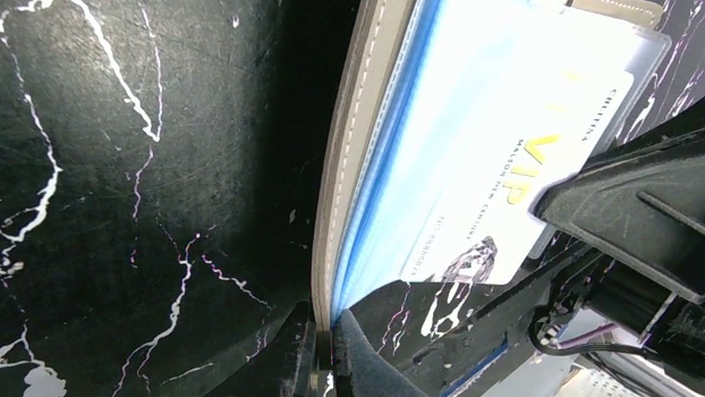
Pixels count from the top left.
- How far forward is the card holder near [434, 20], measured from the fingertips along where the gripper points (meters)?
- 0.020 meters.
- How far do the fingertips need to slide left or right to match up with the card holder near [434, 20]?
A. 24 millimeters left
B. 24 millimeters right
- B. 24 millimeters right
